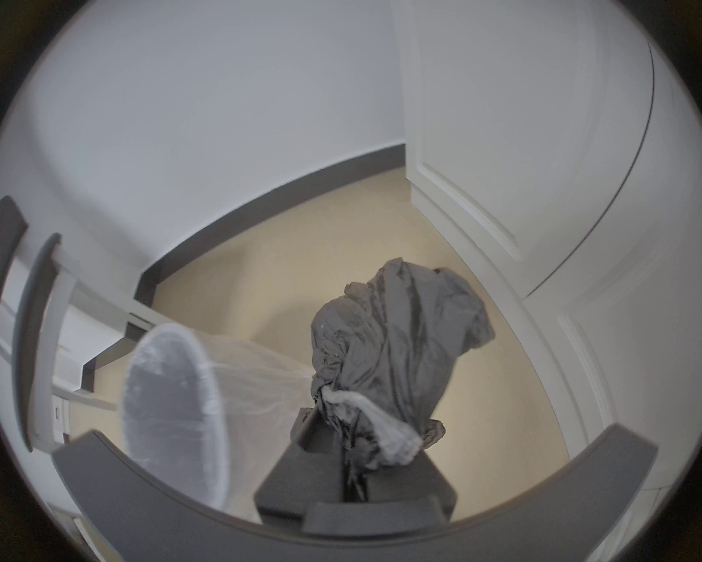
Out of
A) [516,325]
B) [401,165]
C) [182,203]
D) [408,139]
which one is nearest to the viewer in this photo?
[516,325]

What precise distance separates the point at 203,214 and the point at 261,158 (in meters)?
0.273

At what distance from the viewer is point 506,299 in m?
0.288

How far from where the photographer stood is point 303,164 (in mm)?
525

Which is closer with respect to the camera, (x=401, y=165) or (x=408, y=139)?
(x=408, y=139)

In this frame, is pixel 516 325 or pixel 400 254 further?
pixel 400 254

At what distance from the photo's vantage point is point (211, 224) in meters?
0.553

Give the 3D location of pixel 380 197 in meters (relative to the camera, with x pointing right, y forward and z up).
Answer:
(0.093, 0.568, 0.267)

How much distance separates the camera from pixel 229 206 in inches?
21.06

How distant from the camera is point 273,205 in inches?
23.51

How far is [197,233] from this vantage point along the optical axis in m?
0.553

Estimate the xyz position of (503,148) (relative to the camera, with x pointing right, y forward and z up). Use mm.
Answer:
(196, 168, 171)

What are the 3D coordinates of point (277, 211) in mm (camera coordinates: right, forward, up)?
(-259, 623, 248)

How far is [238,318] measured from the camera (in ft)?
1.439

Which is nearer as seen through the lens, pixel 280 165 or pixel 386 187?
pixel 280 165

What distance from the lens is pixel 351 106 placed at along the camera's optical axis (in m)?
0.420

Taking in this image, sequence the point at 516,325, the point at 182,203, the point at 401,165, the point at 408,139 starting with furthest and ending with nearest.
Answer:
the point at 401,165, the point at 182,203, the point at 408,139, the point at 516,325

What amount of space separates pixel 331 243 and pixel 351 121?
0.378 metres

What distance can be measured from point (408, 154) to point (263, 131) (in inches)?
15.37

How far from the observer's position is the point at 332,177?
0.593 m

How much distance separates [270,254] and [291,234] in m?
0.089

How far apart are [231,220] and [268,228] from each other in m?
0.141

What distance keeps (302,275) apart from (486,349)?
43.7cm
